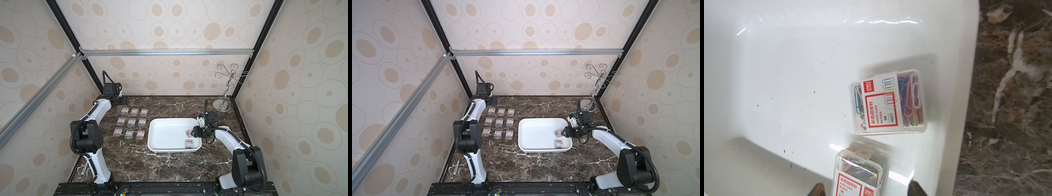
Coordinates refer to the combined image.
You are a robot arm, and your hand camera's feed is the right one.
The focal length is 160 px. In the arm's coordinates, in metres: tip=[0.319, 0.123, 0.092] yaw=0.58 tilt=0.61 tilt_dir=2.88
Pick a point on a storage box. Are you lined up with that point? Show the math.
Storage box: pixel (762, 71)
Spot straight below the gripper: (898, 152)
Error right in the image ≈ -0.210 m
Error up in the image ≈ 0.088 m
Image right, in the arm's axes = (cos(yaw), sin(yaw)) = (cos(0.58), sin(0.58)) = (0.836, 0.548)
Image up, in the arm's axes = (-sin(yaw), cos(yaw)) = (-0.548, 0.836)
Move = error right · image right + error up · image up = -0.210 · (0.836, 0.548) + 0.088 · (-0.548, 0.836) = (-0.224, -0.042) m
New position = tip + move = (0.319, 0.123) + (-0.224, -0.042) = (0.095, 0.081) m
Distance to move = √((-0.224)² + (-0.042)²) = 0.228 m
Lined up (within 0.02 m)? 0.228 ≥ 0.02, so no
